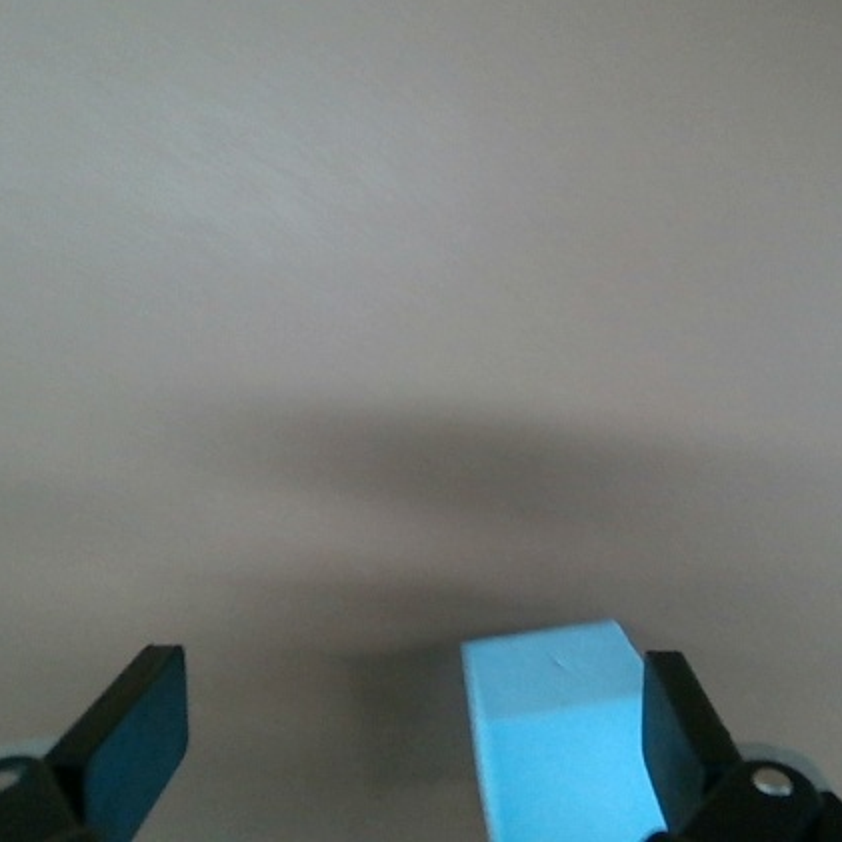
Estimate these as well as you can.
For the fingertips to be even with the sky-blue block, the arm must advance 7.9 cm.
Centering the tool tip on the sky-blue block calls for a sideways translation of 3.9 cm right.
